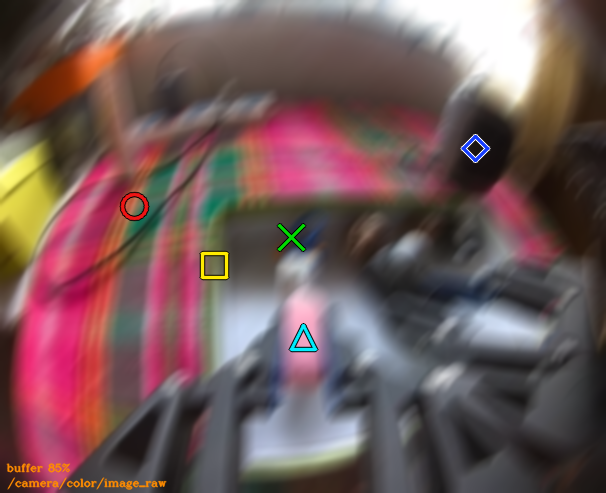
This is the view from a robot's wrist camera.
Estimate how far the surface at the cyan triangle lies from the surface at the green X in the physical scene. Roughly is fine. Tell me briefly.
I get 64 millimeters.
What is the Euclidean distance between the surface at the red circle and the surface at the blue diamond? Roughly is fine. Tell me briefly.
My estimate is 379 millimeters.
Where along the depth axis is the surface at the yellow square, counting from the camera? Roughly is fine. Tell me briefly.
Around 119 millimeters.
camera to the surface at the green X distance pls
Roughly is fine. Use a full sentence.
The camera is 143 millimeters from the surface at the green X.
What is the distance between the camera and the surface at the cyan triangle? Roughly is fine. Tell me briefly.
Roughly 102 millimeters from the viewpoint.
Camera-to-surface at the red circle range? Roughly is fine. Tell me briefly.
185 millimeters.
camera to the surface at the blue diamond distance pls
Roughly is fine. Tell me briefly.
It's about 195 millimeters away.
